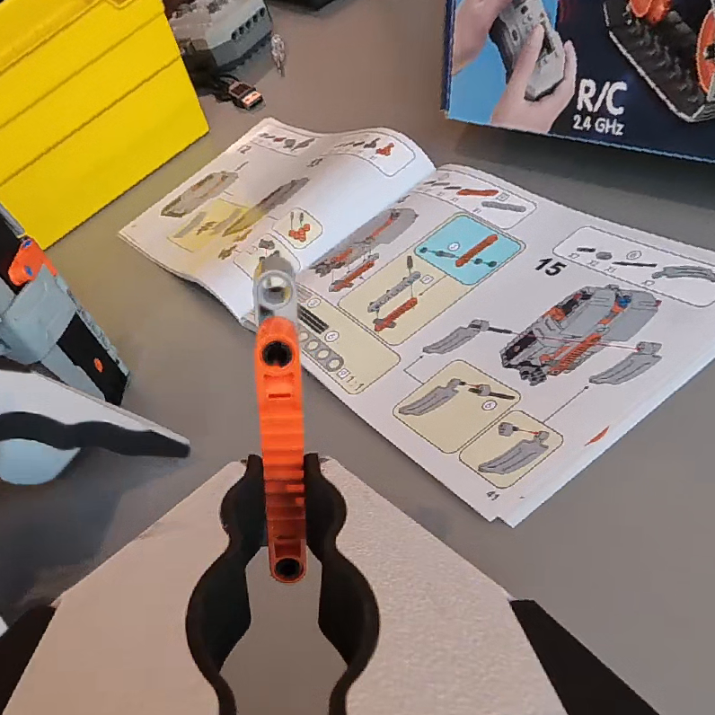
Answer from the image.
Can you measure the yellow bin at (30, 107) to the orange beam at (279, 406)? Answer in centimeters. around 43.4 centimeters
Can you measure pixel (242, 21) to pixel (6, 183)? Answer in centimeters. around 23.0 centimeters
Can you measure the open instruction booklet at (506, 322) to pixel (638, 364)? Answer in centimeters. around 5.5 centimeters
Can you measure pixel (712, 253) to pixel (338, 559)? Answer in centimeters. around 22.4 centimeters
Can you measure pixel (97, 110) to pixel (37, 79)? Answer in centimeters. around 4.0 centimeters
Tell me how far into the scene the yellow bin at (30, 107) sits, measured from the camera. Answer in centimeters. around 48.6 centimeters
